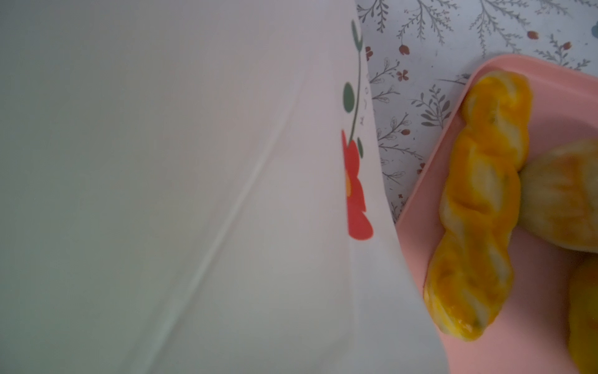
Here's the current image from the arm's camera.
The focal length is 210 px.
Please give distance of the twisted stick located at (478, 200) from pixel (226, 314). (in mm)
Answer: 191 millimetres
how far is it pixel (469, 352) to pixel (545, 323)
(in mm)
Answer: 61 millimetres
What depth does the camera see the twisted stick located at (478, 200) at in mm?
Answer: 162 millimetres
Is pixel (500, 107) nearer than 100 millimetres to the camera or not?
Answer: no
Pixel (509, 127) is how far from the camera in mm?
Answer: 160 millimetres
